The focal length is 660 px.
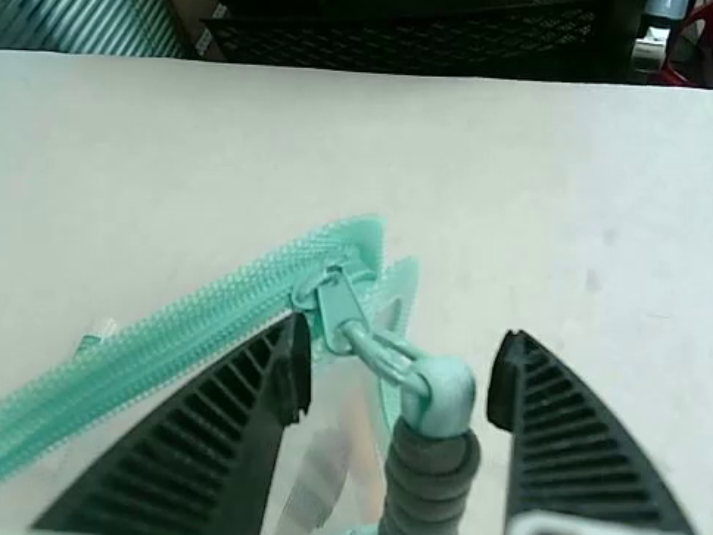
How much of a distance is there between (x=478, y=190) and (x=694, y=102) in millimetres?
129

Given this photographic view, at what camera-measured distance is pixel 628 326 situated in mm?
310

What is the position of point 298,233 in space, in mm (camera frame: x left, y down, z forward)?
(31, -18, 349)

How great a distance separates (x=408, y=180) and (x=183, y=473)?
278 mm

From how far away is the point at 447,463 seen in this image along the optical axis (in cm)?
13.1

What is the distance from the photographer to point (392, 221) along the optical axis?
34.6 cm

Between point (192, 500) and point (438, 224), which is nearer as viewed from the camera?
point (192, 500)

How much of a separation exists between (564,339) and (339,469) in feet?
0.39

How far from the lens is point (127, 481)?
0.09 metres

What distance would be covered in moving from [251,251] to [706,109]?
0.26m

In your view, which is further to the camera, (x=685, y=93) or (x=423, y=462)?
(x=685, y=93)

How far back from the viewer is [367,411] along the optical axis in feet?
0.98

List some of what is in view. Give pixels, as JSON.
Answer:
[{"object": "zipper slider", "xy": [338, 304]}]

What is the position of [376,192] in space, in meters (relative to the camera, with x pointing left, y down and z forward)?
(-0.011, -0.040, 0.355)

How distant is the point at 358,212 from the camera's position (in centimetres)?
35.0

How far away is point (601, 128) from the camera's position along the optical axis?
35.7 centimetres

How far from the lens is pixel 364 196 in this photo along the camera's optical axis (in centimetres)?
35.4

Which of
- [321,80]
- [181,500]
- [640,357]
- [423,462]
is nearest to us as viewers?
[181,500]
